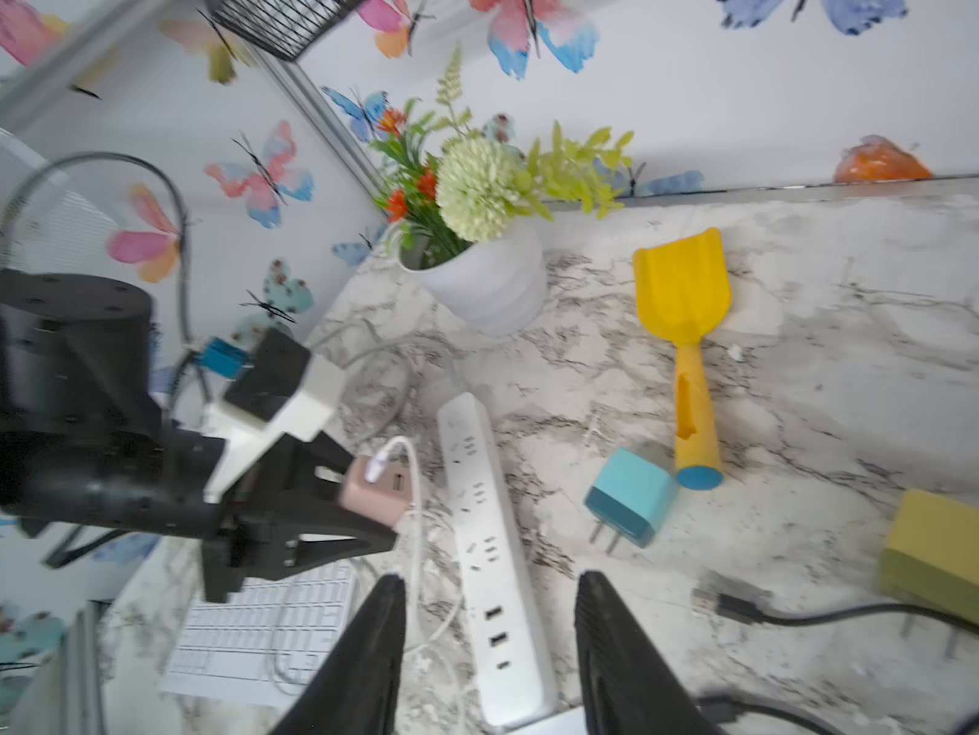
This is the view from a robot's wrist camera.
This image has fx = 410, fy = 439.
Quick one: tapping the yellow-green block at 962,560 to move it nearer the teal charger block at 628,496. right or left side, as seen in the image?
Right
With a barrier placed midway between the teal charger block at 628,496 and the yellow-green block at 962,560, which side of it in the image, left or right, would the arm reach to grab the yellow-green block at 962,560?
Right
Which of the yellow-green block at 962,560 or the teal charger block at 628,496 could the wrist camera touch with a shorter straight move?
The yellow-green block
